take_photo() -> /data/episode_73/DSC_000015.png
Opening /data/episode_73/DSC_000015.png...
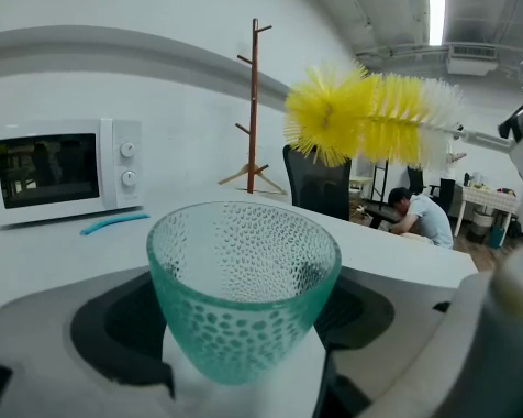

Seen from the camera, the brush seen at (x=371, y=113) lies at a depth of 8.4 centimeters.
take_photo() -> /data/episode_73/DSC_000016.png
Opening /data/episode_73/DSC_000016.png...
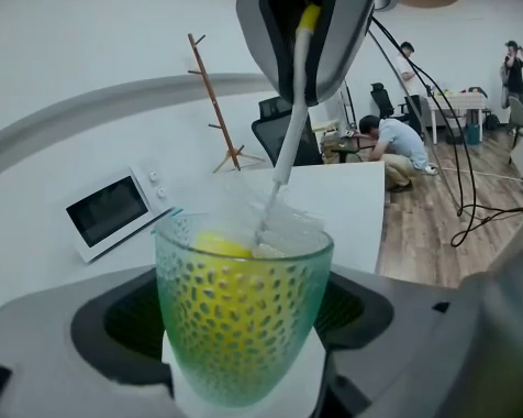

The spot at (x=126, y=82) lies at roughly 55.9 centimeters from the camera.
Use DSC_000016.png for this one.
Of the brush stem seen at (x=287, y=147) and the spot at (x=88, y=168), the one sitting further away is the spot at (x=88, y=168).
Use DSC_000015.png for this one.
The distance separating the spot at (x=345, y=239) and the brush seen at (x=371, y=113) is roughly 31.2 centimeters.
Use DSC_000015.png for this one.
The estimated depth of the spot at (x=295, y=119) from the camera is 10.4 centimeters.
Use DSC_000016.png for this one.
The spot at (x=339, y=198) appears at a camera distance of 40.2 centimeters.
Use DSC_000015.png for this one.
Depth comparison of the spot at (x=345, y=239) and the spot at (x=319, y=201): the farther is the spot at (x=319, y=201).
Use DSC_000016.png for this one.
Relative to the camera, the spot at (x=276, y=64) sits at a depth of 7.6 centimeters.
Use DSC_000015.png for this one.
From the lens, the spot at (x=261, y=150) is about 121.3 centimeters away.
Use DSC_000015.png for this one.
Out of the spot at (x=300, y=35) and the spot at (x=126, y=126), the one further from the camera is the spot at (x=300, y=35).
